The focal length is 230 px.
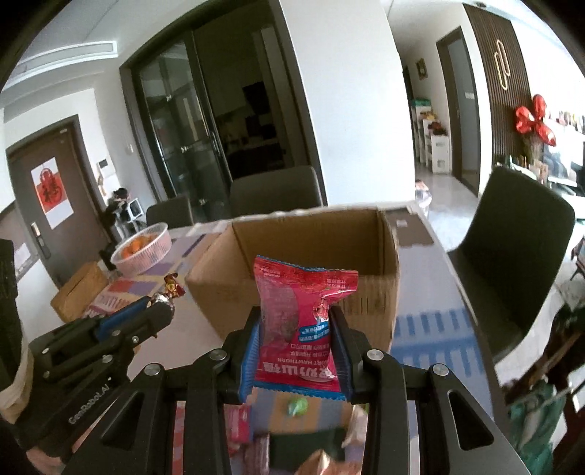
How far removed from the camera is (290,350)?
9.7 centimetres

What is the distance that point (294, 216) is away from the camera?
12.58 inches

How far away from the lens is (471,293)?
523mm

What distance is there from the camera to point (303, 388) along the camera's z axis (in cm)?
9.6

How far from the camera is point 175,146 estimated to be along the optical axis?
160.3 centimetres

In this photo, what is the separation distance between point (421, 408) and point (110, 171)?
2.73m

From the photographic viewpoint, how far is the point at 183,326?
385mm

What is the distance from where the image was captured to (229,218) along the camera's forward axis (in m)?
1.91

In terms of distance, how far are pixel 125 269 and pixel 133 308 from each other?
0.66 meters

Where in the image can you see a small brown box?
[79,289]

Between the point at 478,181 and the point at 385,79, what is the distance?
77.08 inches

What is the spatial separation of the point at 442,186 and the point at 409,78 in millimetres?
2733

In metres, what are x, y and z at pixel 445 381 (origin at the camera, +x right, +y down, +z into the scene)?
(0.051, 0.044, 0.055)

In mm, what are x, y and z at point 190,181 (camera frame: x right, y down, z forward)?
(-946, -633, 1793)

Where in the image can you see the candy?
(172, 289)

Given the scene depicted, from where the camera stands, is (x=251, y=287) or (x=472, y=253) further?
(x=472, y=253)

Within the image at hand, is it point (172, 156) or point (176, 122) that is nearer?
point (176, 122)

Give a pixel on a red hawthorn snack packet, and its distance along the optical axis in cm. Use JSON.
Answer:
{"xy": [296, 322], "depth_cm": 9.8}

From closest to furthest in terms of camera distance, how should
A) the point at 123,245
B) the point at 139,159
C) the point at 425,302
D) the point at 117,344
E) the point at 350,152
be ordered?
the point at 117,344 → the point at 425,302 → the point at 123,245 → the point at 350,152 → the point at 139,159

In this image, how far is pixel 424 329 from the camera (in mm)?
274
